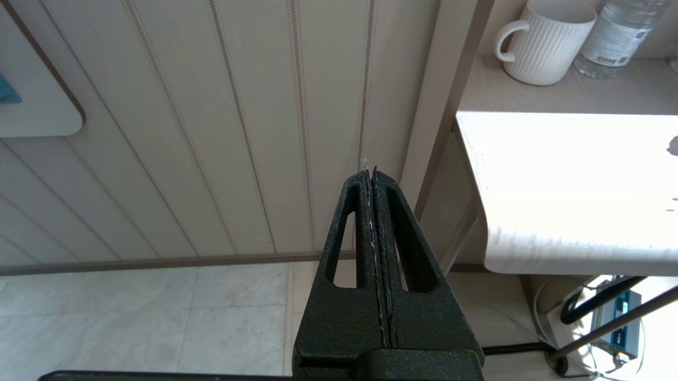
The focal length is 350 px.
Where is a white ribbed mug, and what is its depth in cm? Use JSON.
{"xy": [542, 52], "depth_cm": 48.2}
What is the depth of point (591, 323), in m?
1.053
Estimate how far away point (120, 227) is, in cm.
103.5
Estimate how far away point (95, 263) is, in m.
1.190
